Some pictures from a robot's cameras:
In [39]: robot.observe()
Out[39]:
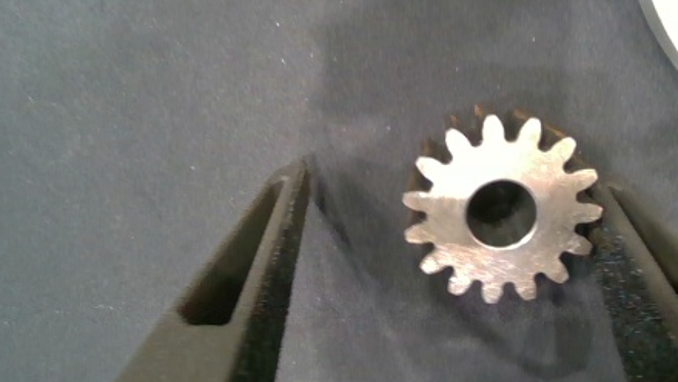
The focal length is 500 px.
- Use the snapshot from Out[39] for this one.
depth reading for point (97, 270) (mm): 152
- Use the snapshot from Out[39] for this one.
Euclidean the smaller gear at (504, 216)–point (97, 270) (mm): 115
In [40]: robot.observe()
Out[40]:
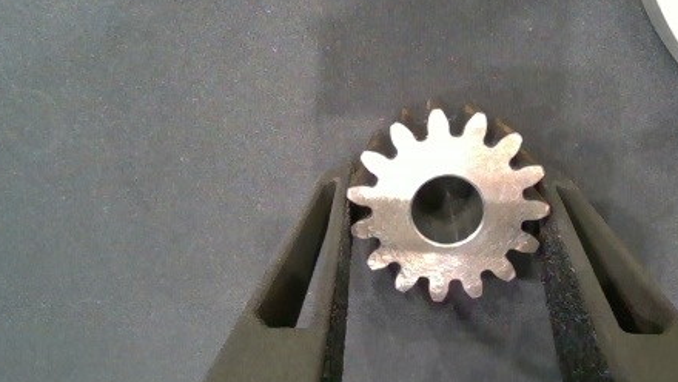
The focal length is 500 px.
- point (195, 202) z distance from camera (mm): 139
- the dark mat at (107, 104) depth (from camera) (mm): 135
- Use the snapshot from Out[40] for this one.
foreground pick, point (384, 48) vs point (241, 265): point (384, 48)
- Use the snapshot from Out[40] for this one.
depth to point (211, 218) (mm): 139
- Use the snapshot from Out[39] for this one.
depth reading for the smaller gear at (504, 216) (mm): 119
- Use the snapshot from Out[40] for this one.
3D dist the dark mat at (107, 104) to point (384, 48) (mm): 72
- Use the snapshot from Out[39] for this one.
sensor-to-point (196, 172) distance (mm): 139
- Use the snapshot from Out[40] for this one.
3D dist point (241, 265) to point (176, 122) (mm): 42
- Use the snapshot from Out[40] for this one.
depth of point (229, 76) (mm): 128
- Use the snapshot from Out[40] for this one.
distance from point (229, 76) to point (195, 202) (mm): 35
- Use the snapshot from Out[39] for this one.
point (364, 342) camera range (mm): 146
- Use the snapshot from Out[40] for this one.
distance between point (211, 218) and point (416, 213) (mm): 56
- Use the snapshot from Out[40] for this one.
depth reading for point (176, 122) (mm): 133
